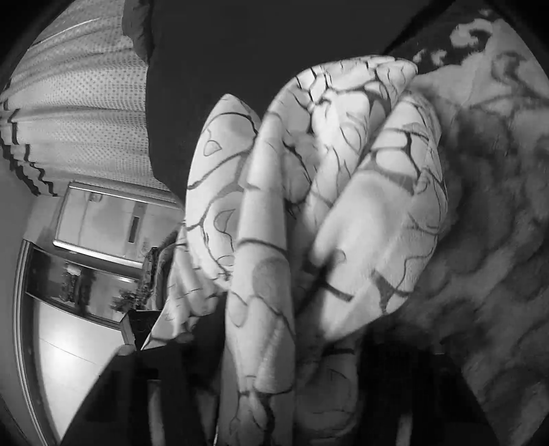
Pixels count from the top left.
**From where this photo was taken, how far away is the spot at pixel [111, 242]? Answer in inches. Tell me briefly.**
Estimated at 44.8 inches.

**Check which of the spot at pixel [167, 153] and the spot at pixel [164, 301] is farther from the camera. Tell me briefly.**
The spot at pixel [164, 301], I'd say.

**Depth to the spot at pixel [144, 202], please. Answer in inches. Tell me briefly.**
Depth: 50.3 inches.

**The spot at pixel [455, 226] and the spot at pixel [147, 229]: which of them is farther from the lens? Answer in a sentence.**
I'd go with the spot at pixel [147, 229].

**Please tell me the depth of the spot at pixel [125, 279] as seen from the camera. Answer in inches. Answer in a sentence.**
It's roughly 55.9 inches from the lens.

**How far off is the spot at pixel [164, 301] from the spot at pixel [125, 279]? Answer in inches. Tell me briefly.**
roughly 36.6 inches

